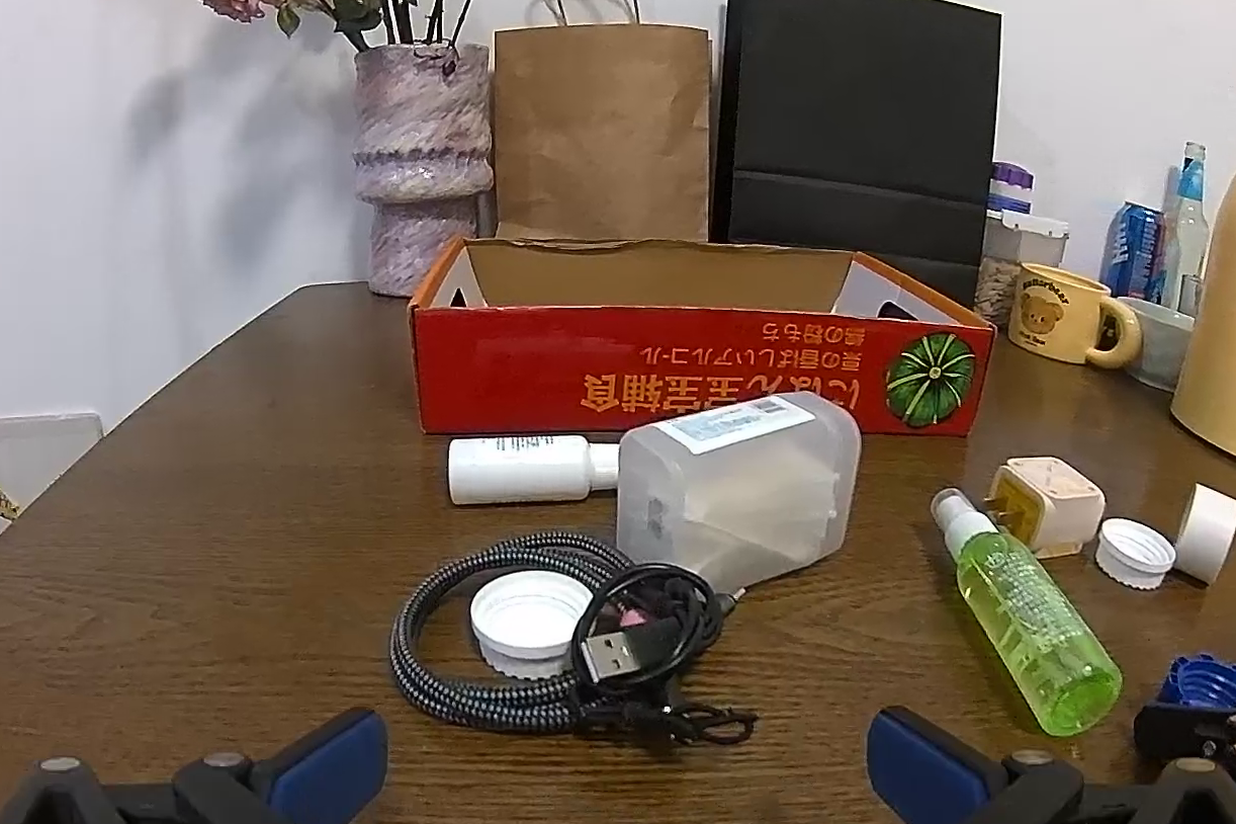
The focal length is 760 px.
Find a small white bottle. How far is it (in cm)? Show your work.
Pixel: (521, 469)
Edge pixels: (532, 436), (534, 503)
Size in the image = sqrt((534 - 532)^2 + (503 - 436)^2) = 67 px
Actual size: about 2.9 cm
Depth = focal length * actual size / size in the image = 760 * 2.9 / 67 = 32.9 cm
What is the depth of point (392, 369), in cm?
49.1
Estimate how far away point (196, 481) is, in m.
0.345
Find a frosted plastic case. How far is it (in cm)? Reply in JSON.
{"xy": [740, 494], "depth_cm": 25.7}
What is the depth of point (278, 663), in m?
0.236
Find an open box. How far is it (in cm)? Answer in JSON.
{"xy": [694, 368], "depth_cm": 39.0}
